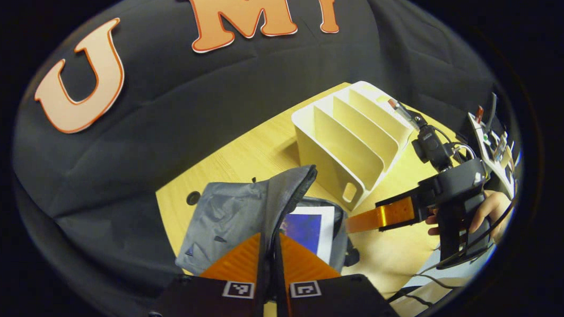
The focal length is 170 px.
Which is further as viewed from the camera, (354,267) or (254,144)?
(254,144)

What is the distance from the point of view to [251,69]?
1.510ft

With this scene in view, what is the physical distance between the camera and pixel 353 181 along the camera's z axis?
0.31 m

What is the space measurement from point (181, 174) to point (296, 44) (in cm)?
69.4

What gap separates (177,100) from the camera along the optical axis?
36.4cm

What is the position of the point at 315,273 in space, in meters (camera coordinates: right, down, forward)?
(0.023, 0.076, 0.077)

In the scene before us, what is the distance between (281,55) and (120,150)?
24.10 inches

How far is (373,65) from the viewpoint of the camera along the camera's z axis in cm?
76.4

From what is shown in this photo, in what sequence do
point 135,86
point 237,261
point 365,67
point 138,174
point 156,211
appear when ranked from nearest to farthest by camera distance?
point 237,261, point 135,86, point 138,174, point 156,211, point 365,67

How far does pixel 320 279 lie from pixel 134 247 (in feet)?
2.39

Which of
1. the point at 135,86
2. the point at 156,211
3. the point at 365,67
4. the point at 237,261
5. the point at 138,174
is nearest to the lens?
the point at 237,261

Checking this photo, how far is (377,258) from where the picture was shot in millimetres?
292

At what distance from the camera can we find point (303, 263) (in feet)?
0.29

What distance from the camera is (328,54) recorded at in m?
0.63

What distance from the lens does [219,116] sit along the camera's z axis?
0.51 m

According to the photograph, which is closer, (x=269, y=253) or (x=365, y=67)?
(x=269, y=253)

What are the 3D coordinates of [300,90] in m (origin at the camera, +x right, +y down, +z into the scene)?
(0.086, -0.341, 0.692)

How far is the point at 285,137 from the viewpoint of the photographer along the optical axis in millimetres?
609

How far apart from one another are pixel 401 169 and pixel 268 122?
53.8cm

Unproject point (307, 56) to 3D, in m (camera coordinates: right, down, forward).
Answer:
(0.118, -0.468, 0.568)

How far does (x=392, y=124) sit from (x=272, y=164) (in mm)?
403

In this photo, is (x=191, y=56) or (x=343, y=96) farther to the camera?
(x=343, y=96)

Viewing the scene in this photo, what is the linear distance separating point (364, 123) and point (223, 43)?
1.490ft
